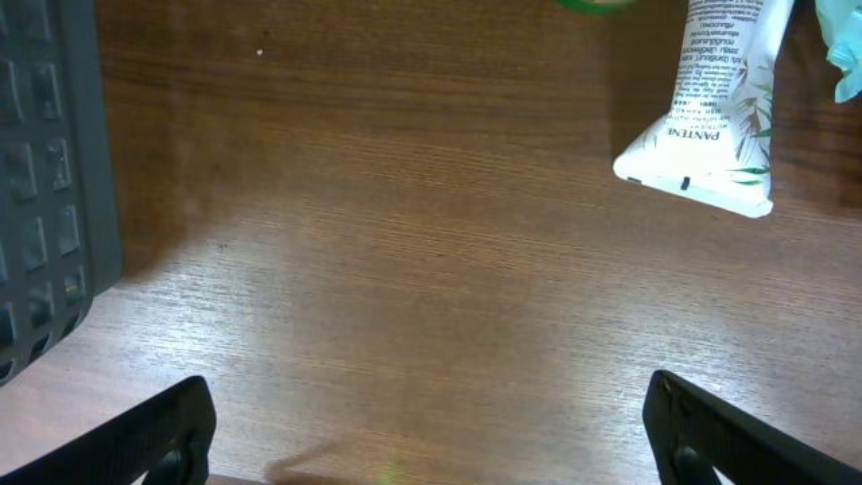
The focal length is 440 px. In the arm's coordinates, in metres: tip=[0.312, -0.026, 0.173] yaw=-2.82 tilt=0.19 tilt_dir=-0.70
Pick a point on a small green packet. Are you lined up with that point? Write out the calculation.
Small green packet: at (839, 26)
Spot straight below the gripper: (460, 212)
Offset right in the picture ≈ 0.162 m
Offset up in the picture ≈ 0.097 m
Picture right, in the arm's axes = (cos(yaw), sin(yaw)) = (cos(-2.82), sin(-2.82)) = (-0.949, -0.316)
Picture up, in the arm's axes = (-sin(yaw), cos(yaw)) = (0.316, -0.949)
Move = offset right · picture right + offset up · picture up = 0.162 · (-0.949, -0.316) + 0.097 · (0.316, -0.949) = (-0.123, -0.143) m
Goal = tip + move = (0.312, -0.026) + (-0.123, -0.143) = (0.189, -0.169) m
Length of the move = √((-0.123)² + (-0.143)²) = 0.189 m
Lined up (within 0.02 m)? 0.189 ≥ 0.02, so no
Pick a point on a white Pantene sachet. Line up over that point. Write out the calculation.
White Pantene sachet: at (698, 155)
Spot straight below the gripper: (460, 212)
Offset right in the picture ≈ 0.112 m
Offset up in the picture ≈ 0.042 m
Picture right, in the arm's axes = (cos(yaw), sin(yaw)) = (cos(-2.82), sin(-2.82)) = (-0.949, -0.316)
Picture up, in the arm's axes = (-sin(yaw), cos(yaw)) = (0.316, -0.949)
Move = offset right · picture right + offset up · picture up = 0.112 · (-0.949, -0.316) + 0.042 · (0.316, -0.949) = (-0.093, -0.075) m
Goal = tip + move = (0.312, -0.026) + (-0.093, -0.075) = (0.219, -0.101) m
Length of the move = √((-0.093)² + (-0.075)²) = 0.119 m
Already lined up (within 0.02 m)? 0.119 ≥ 0.02, so no
